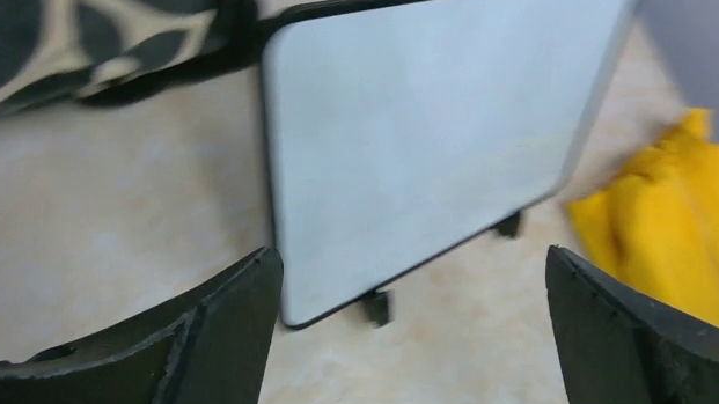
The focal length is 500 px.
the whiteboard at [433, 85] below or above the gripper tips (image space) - Above.
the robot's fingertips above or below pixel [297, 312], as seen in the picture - Above.
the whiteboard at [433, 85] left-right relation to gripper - Right.
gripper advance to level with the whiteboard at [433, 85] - 145 mm.
